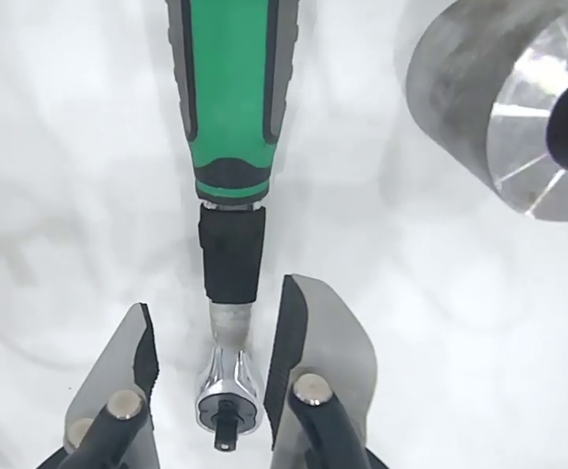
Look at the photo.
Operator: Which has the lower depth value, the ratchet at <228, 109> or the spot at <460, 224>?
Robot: ratchet at <228, 109>
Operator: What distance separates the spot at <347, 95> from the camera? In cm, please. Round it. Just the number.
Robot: 11
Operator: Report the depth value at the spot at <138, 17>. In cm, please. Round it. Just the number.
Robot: 10
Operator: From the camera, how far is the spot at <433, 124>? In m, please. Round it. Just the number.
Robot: 0.10
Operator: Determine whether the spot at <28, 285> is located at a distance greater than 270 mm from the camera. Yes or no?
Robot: no
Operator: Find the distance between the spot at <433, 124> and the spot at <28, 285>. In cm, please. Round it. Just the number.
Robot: 16
